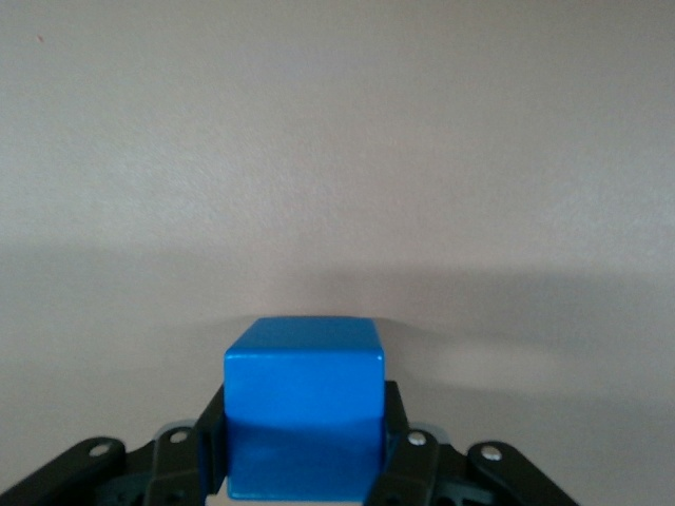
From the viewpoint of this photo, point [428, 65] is 17.6 cm away.
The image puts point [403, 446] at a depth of 11.0 cm.
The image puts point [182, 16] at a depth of 18.3 cm.
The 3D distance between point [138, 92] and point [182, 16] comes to 4.0 cm.
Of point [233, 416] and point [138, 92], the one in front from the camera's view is point [233, 416].
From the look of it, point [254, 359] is 12.7 cm from the camera.
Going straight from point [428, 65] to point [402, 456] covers 15.4 cm.
